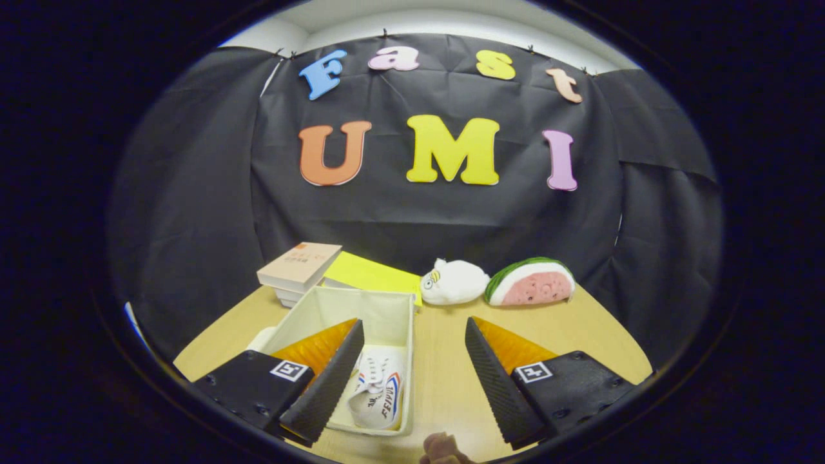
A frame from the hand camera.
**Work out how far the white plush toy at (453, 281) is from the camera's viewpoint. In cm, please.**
~51.4 cm

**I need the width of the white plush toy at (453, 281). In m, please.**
~0.186 m

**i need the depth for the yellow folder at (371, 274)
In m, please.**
~0.537 m

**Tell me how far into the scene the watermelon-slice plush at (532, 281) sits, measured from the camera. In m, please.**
~0.487 m

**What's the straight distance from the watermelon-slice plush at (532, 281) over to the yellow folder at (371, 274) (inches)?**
~17.1 in

